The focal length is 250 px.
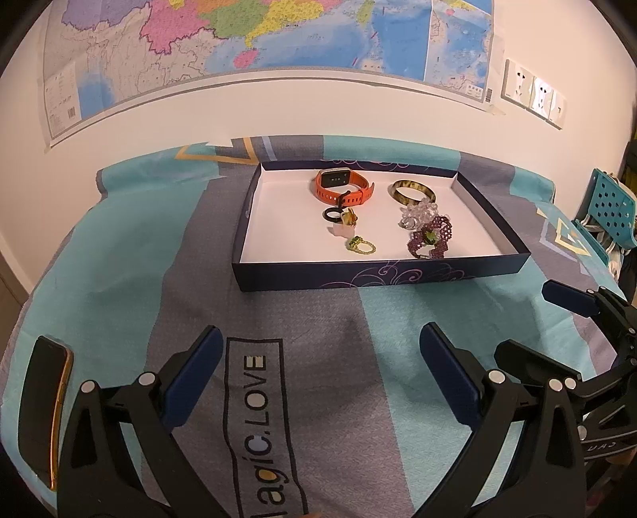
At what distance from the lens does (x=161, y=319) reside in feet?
0.526

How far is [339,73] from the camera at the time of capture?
0.288 metres

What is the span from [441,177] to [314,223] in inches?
8.76

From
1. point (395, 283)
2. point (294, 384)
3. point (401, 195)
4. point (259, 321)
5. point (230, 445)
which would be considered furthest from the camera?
point (401, 195)

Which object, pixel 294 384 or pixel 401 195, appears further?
pixel 401 195

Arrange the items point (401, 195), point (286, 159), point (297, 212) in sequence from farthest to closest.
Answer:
1. point (286, 159)
2. point (401, 195)
3. point (297, 212)

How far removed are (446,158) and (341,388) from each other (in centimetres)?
40.7

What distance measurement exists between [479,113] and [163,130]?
562 millimetres

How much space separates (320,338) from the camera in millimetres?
164

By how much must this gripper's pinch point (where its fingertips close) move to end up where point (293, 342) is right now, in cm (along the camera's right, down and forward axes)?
(-1.8, 2.4, 3.0)

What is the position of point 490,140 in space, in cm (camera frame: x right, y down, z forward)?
(34.0, -23.3, 35.9)

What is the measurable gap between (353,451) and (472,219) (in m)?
0.304

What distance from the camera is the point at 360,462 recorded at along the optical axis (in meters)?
0.102

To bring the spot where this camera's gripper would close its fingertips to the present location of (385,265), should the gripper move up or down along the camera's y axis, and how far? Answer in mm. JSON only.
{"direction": "up", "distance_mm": 28}

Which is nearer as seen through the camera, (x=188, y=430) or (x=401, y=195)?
(x=188, y=430)

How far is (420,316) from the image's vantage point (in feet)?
0.584

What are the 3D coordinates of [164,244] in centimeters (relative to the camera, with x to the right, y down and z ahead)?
(-16.6, -1.4, 22.2)

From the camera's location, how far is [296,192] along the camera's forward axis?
0.969 ft

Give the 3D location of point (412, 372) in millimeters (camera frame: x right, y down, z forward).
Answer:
(63, 79, 145)

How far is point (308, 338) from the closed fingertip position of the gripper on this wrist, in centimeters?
4.1

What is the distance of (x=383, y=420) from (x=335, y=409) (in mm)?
31

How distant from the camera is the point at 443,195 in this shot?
0.318 meters

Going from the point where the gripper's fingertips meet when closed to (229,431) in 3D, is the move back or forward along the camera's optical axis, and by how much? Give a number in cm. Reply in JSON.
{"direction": "back", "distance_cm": 2.0}

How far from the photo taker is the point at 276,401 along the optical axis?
0.129m

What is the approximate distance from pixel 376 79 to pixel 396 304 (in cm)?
32.9

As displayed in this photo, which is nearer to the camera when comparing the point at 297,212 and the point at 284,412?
the point at 284,412

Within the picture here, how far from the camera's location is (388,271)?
185 mm
